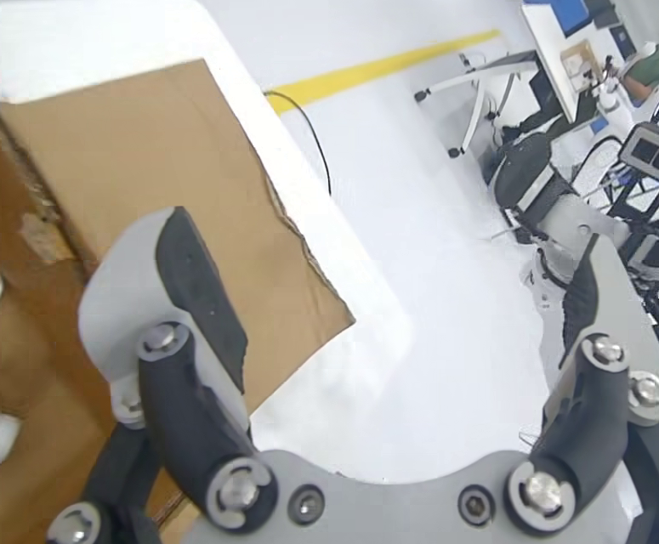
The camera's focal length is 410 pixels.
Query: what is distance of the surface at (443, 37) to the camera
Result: Looks like 289.2cm.
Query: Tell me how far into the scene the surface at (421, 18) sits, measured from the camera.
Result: Approximately 271.5cm.
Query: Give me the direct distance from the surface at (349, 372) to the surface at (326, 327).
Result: They're about 25.6cm apart.
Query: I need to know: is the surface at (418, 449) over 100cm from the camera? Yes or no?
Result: Yes.
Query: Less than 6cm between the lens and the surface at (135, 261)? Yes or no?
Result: No.
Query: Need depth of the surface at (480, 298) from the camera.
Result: 208.8cm, roughly.
